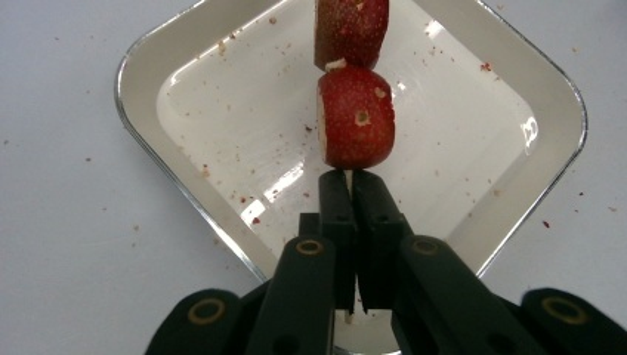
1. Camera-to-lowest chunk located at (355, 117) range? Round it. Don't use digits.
nine centimetres
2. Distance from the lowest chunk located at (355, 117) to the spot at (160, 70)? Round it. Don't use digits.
nine centimetres
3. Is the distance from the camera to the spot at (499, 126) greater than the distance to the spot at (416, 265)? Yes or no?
yes
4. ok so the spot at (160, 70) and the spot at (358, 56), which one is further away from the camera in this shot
the spot at (160, 70)
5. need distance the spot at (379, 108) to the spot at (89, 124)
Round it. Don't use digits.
twelve centimetres
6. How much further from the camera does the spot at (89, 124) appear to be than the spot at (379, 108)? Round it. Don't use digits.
four centimetres
